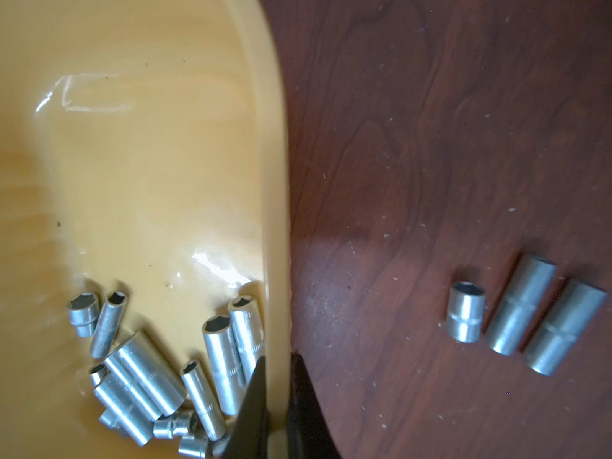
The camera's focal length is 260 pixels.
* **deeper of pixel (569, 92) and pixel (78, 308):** pixel (78, 308)
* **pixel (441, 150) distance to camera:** 12.8 centimeters
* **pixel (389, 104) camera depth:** 12.9 centimeters
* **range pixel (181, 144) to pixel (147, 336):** 11.9 centimeters
